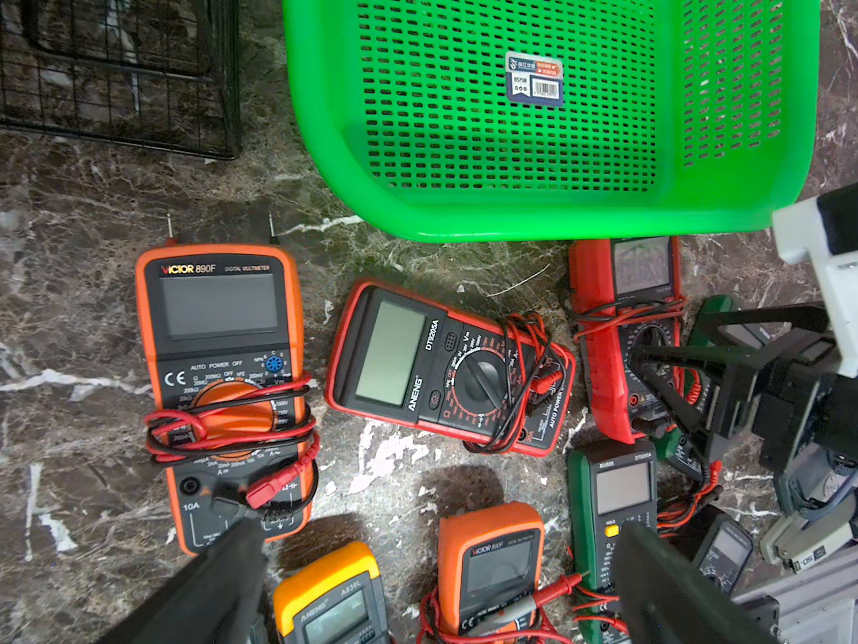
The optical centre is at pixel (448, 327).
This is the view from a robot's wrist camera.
Report the 3D vector pointing from the gripper's fingertips to the yellow ANENG meter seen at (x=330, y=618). Axes: x right, y down, z forward. Units: mm.
[-71, 126, 148]
